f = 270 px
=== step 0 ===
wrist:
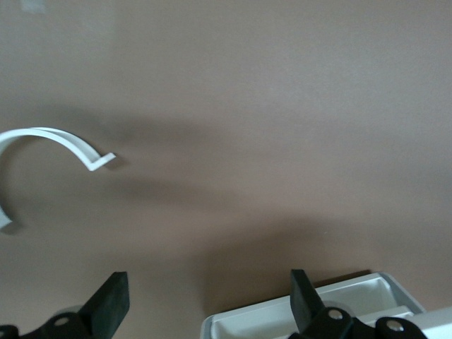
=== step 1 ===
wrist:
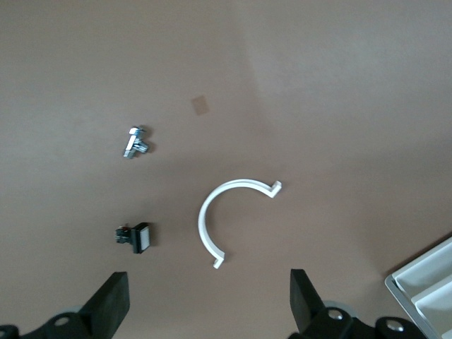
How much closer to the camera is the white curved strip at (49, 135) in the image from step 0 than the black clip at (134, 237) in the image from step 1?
17.6 centimetres.

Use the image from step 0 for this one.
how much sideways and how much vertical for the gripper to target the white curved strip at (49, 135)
Left by 20.1 centimetres, then up by 9.2 centimetres.

